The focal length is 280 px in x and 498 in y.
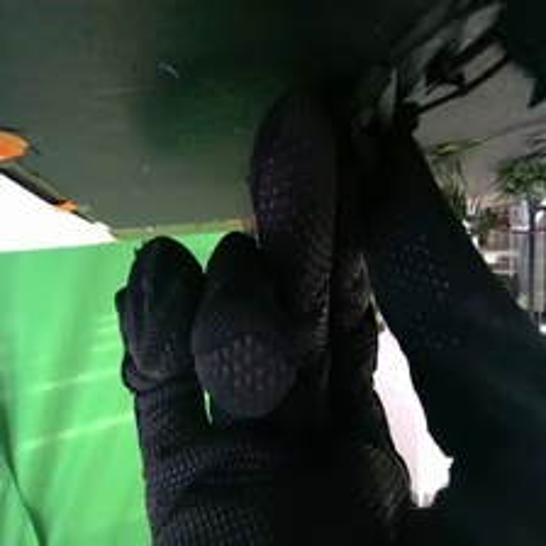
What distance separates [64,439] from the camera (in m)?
1.001

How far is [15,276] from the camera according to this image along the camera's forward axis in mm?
947

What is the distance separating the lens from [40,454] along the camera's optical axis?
3.193ft

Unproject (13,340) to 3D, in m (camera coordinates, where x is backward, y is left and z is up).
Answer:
(-0.944, 0.906, -0.134)

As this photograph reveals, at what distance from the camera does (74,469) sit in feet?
3.335

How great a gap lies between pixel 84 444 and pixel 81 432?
29 mm

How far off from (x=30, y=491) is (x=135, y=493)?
33.8cm

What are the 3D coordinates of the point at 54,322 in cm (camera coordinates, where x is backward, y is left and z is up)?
(-98.7, 79.9, -10.5)

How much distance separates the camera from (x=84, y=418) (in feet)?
3.365

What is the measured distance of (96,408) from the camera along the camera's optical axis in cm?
104.2

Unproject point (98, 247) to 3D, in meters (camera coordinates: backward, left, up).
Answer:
(-1.049, 0.678, 0.051)

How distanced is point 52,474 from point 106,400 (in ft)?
0.697

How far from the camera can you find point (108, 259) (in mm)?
1062

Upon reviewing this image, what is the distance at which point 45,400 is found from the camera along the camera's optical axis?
38.49 inches

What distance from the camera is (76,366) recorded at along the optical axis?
101.4cm
